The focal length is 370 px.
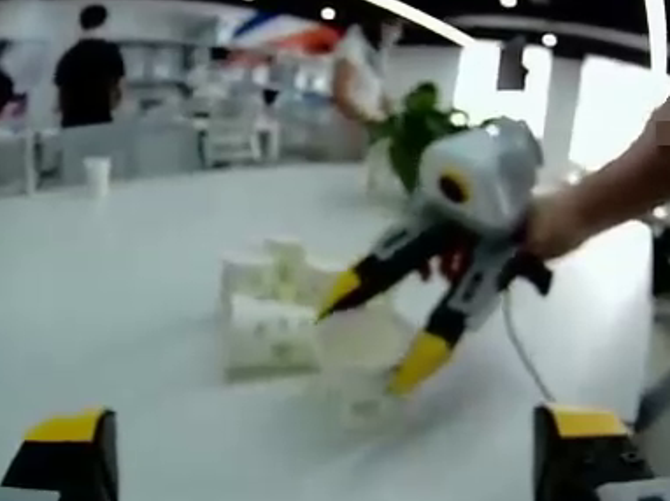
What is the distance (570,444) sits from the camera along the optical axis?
7.2 cm

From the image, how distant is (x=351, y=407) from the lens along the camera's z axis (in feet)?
0.842

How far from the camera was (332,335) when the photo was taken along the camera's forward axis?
0.907ft

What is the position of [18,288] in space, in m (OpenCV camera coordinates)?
(-0.435, 0.051, 0.376)

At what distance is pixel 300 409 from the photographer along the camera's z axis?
298 mm

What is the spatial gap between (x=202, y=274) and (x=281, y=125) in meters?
2.832

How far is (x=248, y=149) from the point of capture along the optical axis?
2.924 meters

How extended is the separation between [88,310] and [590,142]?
17.868ft

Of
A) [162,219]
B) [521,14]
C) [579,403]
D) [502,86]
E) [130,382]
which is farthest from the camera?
[521,14]

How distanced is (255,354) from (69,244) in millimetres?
453

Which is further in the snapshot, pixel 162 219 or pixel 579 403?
pixel 162 219

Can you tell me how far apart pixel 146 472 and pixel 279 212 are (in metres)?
0.643

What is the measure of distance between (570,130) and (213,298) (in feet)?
17.639

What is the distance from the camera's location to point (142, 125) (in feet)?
3.200

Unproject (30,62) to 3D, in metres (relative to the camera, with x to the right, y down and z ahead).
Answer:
(-2.219, -1.415, 1.794)

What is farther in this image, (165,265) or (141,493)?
(165,265)

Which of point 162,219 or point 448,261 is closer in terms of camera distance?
point 448,261

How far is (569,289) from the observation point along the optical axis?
59.7 centimetres

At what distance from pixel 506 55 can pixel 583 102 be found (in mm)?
3113

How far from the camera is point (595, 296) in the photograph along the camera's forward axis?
0.579m

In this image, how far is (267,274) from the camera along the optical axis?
0.362 meters

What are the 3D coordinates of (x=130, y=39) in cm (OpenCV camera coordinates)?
(-247.8, -263.0, 355.6)

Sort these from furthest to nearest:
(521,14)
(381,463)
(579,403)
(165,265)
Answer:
(521,14)
(165,265)
(579,403)
(381,463)
